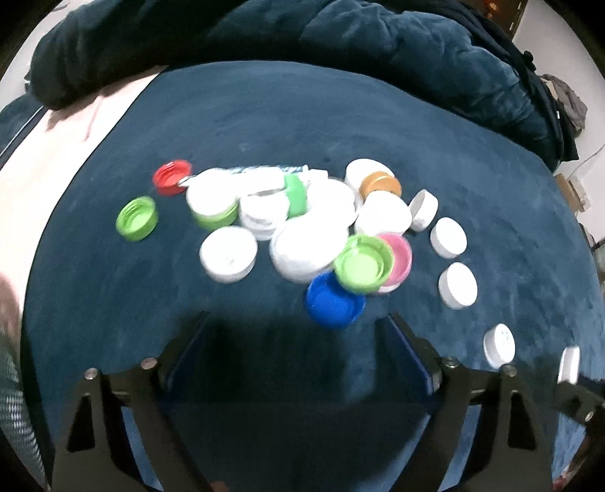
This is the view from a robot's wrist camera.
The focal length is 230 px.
- camera to the spot at (341,415) distance pls
(Unit: centimeters)
- 9.6 cm.
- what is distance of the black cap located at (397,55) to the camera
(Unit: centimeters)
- I can't find the black cap in this picture.
- Give the pixel coordinates of the blue cap.
- (334,301)
- Point to a green cap.
- (363,263)
